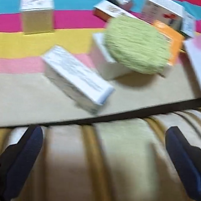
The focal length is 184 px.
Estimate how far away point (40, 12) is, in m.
0.197
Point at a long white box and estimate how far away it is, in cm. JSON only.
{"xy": [78, 79], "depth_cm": 16.5}
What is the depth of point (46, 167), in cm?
11.7
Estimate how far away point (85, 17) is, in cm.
26.2
